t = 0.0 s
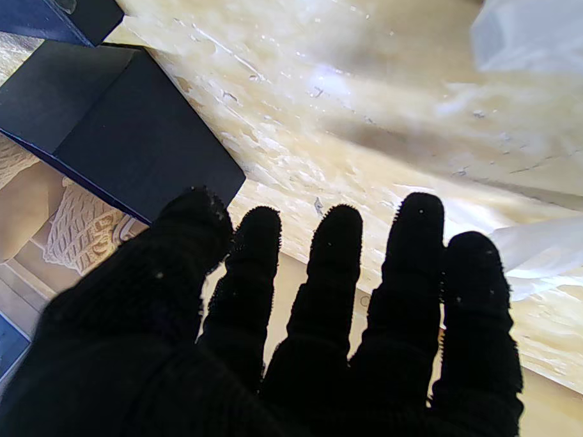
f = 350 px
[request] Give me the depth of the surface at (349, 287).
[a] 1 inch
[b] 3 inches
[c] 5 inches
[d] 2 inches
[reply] c
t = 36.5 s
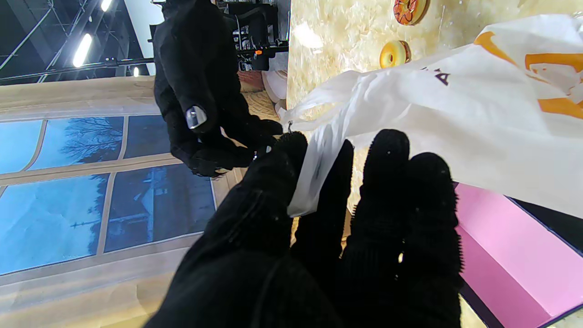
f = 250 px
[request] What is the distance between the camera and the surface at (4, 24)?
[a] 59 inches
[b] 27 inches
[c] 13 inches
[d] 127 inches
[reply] d
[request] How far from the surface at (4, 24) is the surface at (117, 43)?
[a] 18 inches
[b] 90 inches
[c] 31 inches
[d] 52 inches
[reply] d
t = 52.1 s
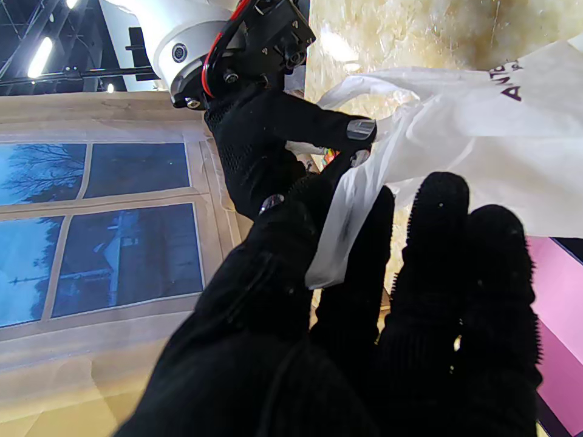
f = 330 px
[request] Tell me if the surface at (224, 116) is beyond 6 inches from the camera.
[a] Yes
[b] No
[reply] a
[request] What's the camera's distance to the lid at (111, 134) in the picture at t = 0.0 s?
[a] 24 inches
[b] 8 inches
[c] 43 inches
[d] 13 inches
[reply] b
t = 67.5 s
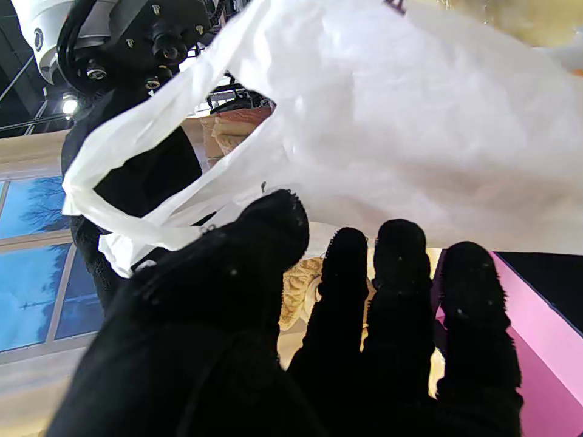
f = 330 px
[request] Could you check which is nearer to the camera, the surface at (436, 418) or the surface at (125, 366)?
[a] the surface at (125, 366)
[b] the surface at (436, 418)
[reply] a
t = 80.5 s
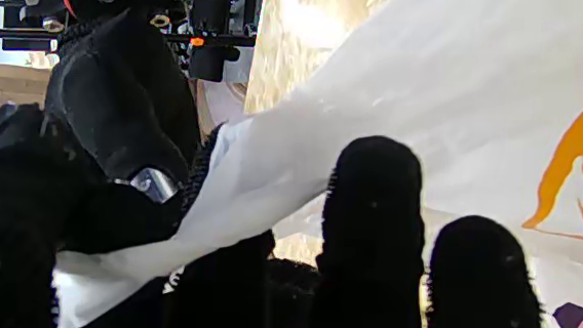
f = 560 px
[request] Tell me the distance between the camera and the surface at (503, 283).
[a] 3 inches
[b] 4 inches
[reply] b
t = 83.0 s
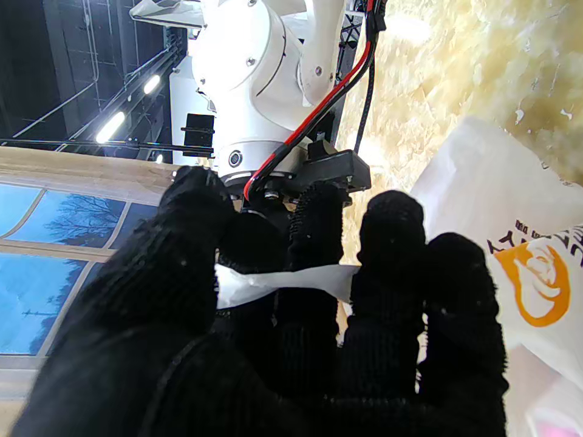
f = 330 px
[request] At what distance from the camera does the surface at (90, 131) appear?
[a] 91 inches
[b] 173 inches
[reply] b
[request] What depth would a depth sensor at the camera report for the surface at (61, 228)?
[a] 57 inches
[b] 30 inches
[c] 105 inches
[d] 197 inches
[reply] b
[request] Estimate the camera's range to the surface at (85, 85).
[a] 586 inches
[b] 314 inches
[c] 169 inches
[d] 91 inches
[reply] c
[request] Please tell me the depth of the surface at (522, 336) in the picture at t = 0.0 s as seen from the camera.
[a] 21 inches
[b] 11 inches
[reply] b
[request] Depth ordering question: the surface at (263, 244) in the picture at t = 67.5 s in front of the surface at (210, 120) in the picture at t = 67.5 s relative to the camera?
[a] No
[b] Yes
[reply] b
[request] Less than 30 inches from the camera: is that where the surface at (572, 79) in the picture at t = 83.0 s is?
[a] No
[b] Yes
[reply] b
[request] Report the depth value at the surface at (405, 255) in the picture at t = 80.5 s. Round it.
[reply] 4 inches
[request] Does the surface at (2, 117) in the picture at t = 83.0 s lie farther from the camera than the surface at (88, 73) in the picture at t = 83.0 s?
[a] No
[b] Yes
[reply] a
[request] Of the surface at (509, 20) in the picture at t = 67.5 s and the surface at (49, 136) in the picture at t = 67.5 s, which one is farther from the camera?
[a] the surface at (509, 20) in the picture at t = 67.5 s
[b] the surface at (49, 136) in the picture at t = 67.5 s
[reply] b
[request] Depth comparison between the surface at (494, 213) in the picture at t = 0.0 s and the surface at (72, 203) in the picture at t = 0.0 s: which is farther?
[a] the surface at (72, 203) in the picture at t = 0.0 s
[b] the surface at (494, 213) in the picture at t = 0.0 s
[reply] a
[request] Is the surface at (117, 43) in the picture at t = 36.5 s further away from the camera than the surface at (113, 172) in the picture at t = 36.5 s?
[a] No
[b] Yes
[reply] b
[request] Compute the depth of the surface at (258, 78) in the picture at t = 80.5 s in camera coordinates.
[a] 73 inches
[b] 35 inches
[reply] b
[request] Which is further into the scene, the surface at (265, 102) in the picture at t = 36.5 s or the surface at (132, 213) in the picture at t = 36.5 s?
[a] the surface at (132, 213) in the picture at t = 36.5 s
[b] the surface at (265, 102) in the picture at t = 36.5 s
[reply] b
